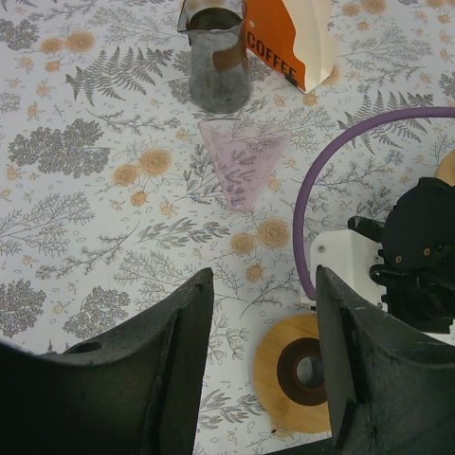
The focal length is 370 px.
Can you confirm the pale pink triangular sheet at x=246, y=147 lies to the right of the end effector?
no
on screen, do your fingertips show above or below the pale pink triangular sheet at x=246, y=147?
below
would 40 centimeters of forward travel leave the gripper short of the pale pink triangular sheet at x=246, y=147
no
